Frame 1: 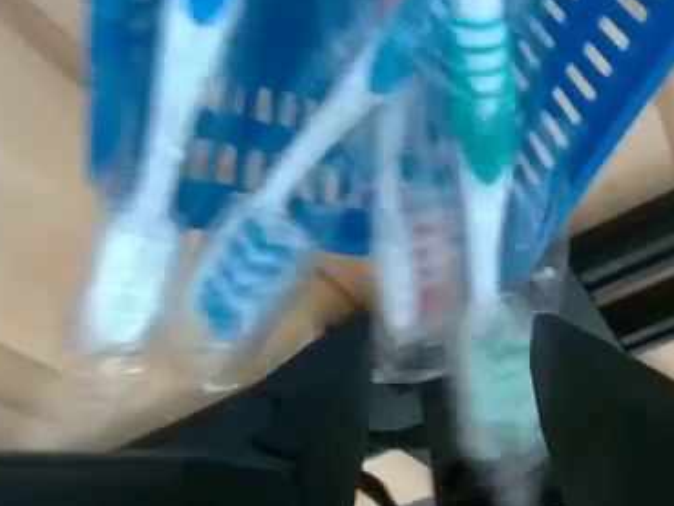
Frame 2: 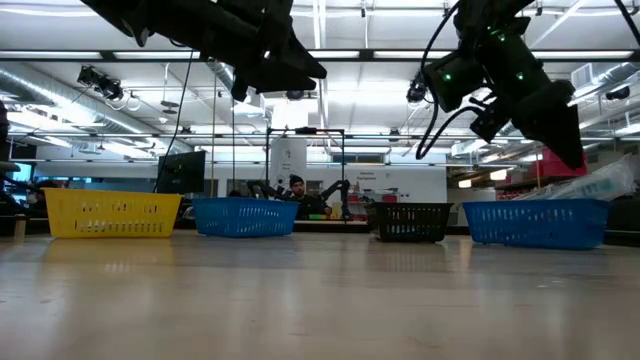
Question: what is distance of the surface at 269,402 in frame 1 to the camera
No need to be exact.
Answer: About 71 mm.

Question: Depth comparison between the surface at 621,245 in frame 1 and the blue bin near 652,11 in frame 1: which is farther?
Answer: The surface at 621,245 in frame 1.

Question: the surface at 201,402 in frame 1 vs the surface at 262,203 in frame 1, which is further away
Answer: The surface at 201,402 in frame 1.

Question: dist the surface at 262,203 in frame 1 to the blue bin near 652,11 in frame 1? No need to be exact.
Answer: About 99 mm.

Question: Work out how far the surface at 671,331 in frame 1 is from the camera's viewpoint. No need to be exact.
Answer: About 259 mm.

